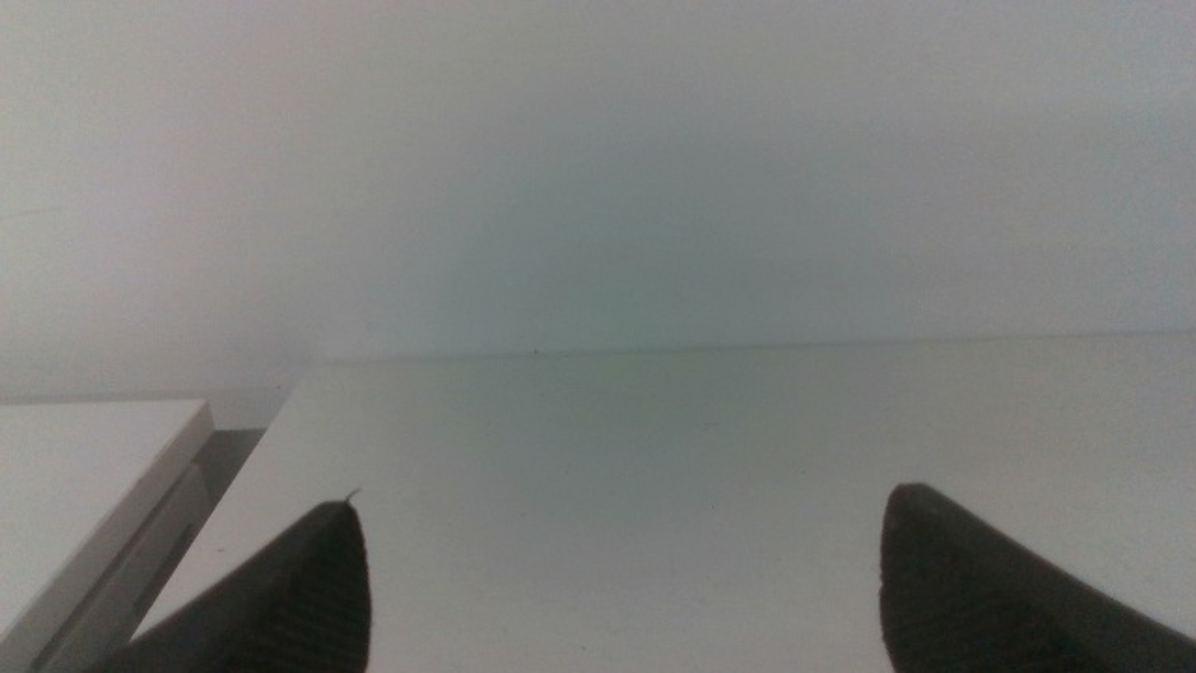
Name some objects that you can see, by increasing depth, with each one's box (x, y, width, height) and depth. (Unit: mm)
white drawer cabinet: [146, 335, 1050, 338], 466 mm
white drawer cabinet: [0, 400, 213, 273], 493 mm

